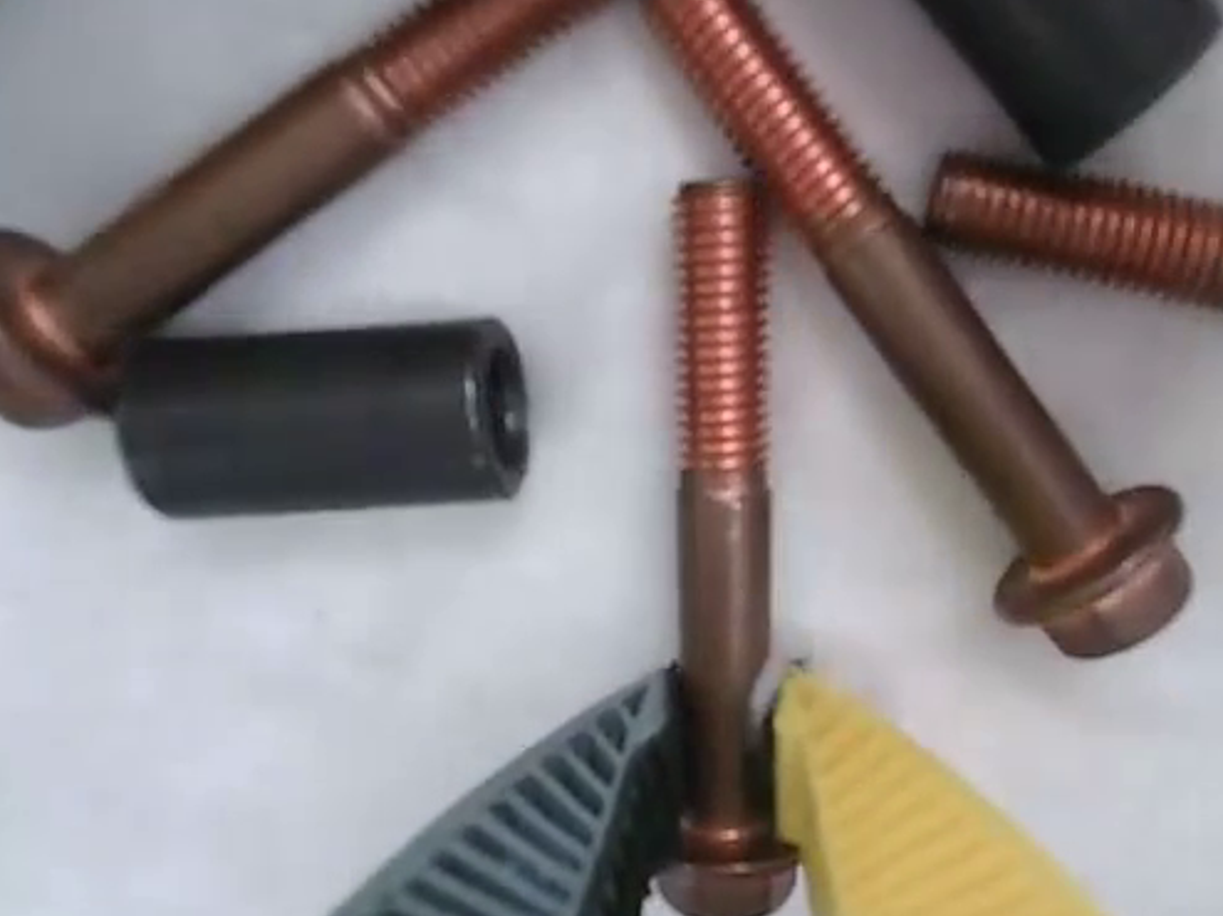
- grip width for the black sleeve at pixel (318, 414): 1.7 cm.
- viewer distance to the black sleeve at pixel (318, 414): 10.2 cm.
- real distance the black sleeve at pixel (318, 414) to the copper bolt at pixel (719, 511): 3.8 cm.
- distance camera to the copper bolt at pixel (719, 511): 11.2 cm.
